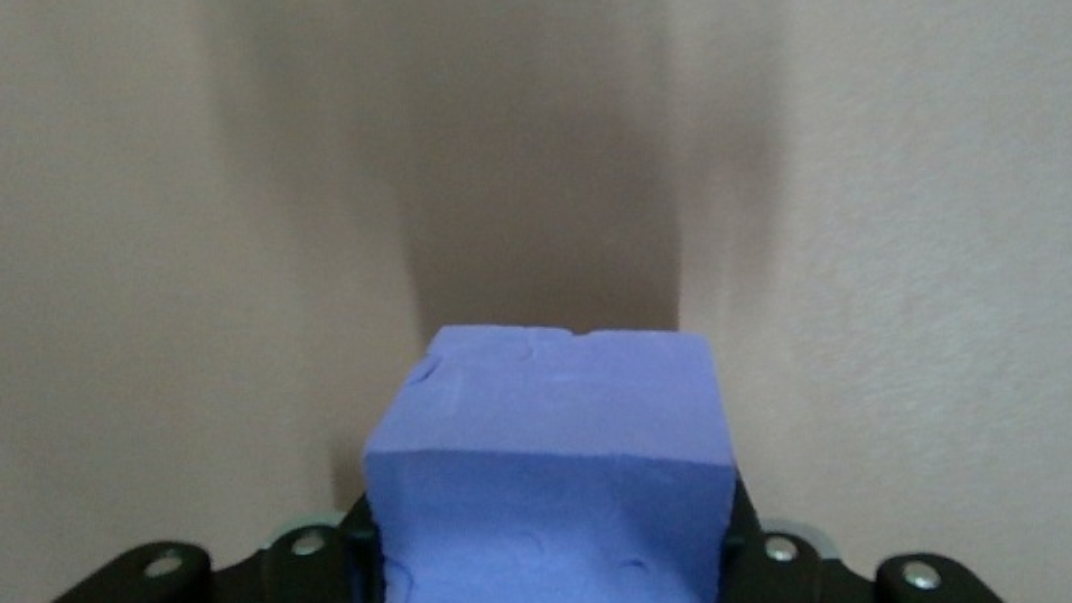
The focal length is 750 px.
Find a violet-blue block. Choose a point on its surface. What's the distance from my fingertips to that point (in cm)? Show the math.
Where the fingertips would meet: pixel (565, 502), depth ≈ 16.4 cm
Violet-blue block: pixel (553, 466), depth ≈ 11.3 cm
Ahead = object depth - fingertip depth = 11.3 - 16.4 = -5.1 cm
Right of the fingertips ≈ 0.1 cm
Down from the fingertips ≈ -2.5 cm
Straight-line distance = sqrt(ahead^2 + right^2 + down^2) = sqrt((-5.1)^2 + 0.1^2 + (-2.5)^2) = 5.7 cm
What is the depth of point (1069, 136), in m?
0.170
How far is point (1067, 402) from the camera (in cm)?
18.4
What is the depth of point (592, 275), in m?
0.195
